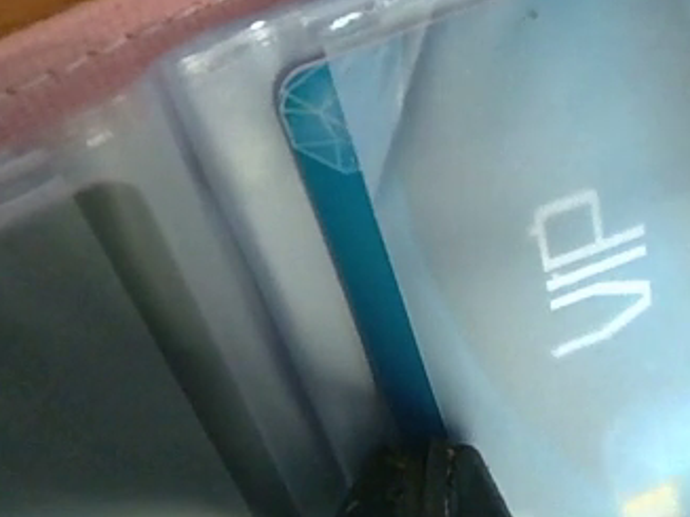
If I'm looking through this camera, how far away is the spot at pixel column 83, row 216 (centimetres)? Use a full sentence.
The depth of the spot at pixel column 83, row 216 is 6.9 centimetres.
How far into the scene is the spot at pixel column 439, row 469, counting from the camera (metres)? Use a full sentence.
The distance between the lens and the spot at pixel column 439, row 469 is 0.086 metres.
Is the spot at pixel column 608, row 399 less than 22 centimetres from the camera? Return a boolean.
True
